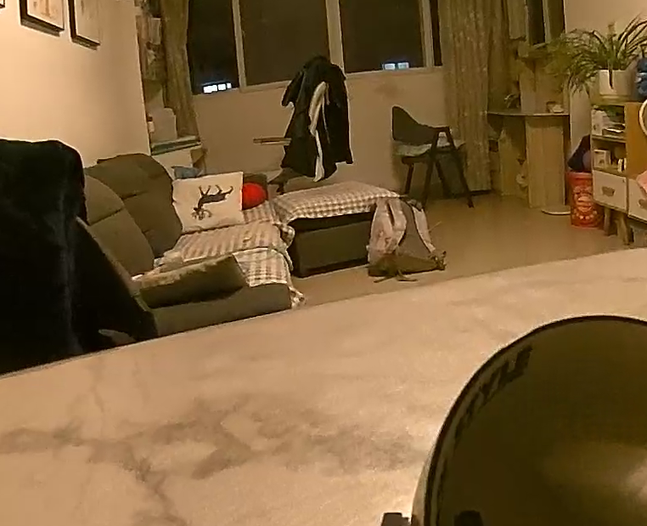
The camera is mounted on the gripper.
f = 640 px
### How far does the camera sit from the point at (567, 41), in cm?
357.6 cm

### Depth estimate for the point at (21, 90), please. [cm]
199.7 cm

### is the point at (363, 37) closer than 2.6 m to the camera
no

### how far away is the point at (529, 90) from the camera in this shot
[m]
4.575 m

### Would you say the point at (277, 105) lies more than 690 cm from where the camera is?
no

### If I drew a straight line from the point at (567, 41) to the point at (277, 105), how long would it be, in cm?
203.9 cm

